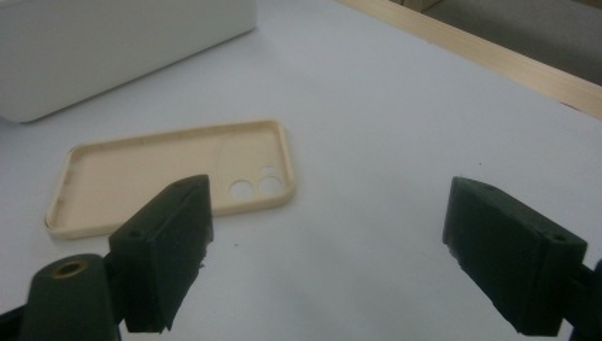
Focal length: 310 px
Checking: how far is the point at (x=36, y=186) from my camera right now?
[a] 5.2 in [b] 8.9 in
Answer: [b]
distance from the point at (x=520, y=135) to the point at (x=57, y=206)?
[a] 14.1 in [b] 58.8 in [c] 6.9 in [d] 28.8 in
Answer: [a]
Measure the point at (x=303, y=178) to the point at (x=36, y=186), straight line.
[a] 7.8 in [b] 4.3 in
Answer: [a]
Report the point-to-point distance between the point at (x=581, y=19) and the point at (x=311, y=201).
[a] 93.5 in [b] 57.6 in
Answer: [a]
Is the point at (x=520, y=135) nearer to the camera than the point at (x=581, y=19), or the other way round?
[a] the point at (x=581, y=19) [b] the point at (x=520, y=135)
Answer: [b]
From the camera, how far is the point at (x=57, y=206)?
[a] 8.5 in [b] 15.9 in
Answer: [a]
